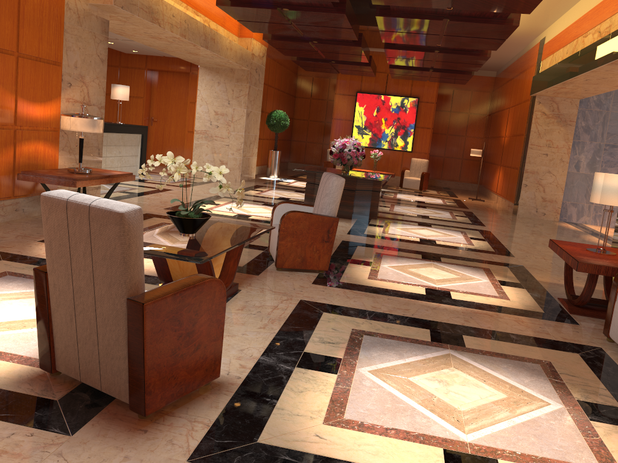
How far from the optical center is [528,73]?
505 inches

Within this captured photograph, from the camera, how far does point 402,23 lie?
342 inches

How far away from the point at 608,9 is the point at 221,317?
25.8ft

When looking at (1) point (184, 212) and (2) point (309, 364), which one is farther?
(1) point (184, 212)

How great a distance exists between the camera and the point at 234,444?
227 centimetres

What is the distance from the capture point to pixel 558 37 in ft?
34.6

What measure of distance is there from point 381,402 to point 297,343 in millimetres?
806

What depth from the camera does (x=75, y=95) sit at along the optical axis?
7020 mm

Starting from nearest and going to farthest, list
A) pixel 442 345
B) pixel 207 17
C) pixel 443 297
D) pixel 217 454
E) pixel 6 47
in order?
pixel 217 454
pixel 442 345
pixel 443 297
pixel 6 47
pixel 207 17

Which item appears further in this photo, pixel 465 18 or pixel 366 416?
pixel 465 18

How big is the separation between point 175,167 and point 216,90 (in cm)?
993

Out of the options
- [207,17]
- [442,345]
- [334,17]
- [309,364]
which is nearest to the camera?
[309,364]

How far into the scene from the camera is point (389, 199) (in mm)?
12868

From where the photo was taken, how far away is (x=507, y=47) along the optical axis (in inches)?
558

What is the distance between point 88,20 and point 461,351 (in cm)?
631

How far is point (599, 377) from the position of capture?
3.42 m

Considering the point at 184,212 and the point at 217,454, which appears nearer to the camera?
the point at 217,454

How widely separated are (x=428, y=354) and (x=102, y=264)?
217 cm

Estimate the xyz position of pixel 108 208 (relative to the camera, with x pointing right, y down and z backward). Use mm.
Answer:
(-827, -8, -2205)

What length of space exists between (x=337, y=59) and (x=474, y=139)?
753cm

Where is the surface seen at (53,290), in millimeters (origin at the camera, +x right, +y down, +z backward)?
(-1198, 379, -2506)

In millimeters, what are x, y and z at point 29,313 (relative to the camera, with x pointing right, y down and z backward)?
(-1808, 671, -3457)

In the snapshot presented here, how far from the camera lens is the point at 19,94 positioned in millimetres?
5973
